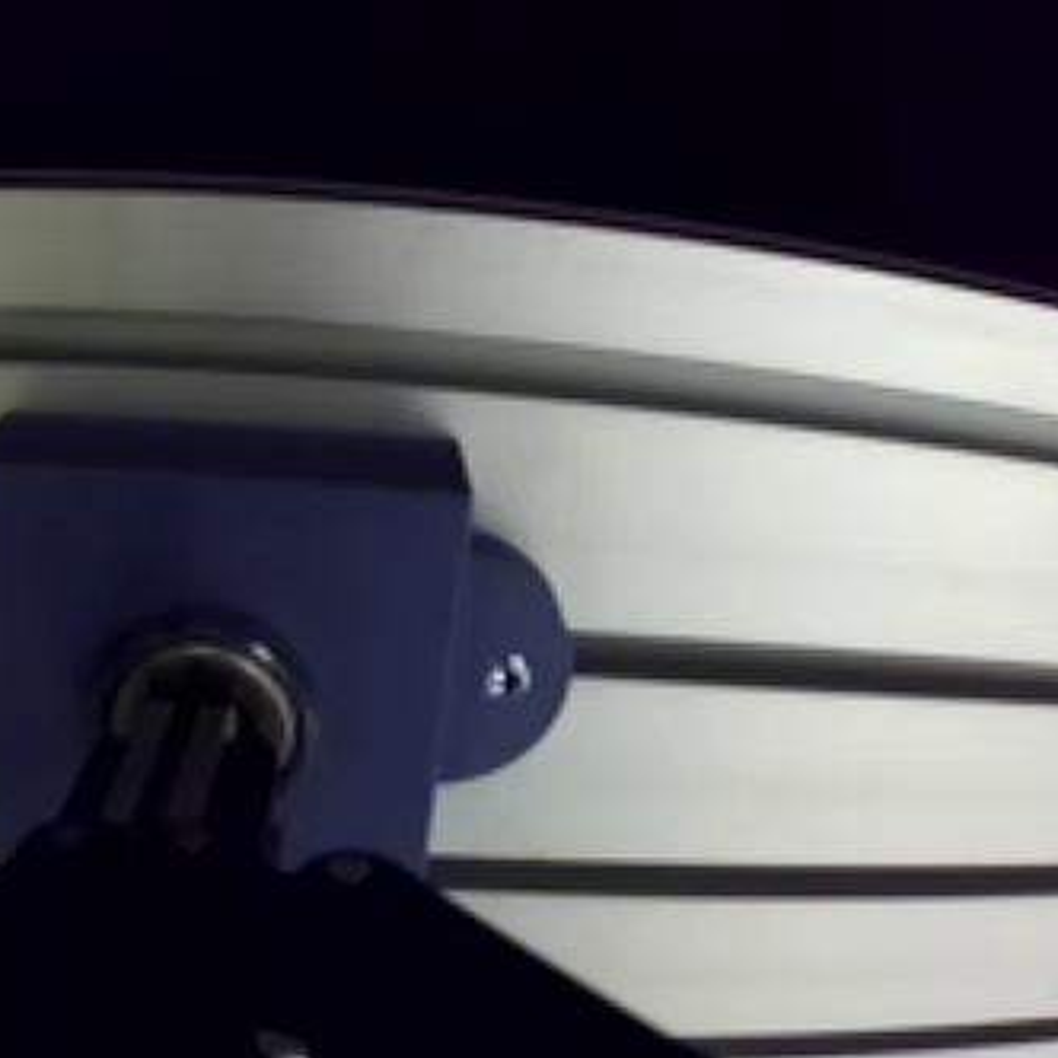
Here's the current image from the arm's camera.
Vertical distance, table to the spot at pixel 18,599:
2.6 centimeters
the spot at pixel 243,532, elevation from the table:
2.5 centimeters
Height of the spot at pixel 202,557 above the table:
2.5 centimeters
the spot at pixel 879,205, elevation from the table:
0.0 centimeters
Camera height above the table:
18.9 centimeters
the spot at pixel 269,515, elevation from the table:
2.5 centimeters
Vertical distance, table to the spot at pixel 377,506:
2.5 centimeters
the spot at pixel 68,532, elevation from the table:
2.5 centimeters
